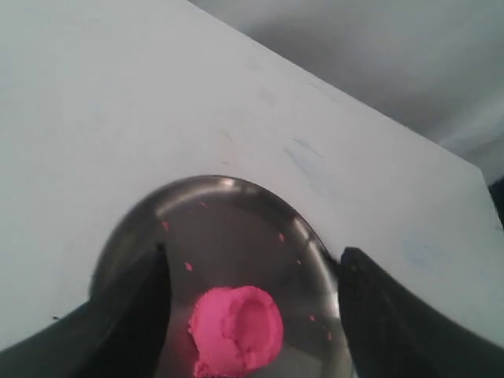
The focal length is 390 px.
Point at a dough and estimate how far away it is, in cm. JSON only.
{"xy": [237, 329], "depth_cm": 29.9}
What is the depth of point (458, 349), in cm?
6.8
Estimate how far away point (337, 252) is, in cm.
47.3
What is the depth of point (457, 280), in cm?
60.2
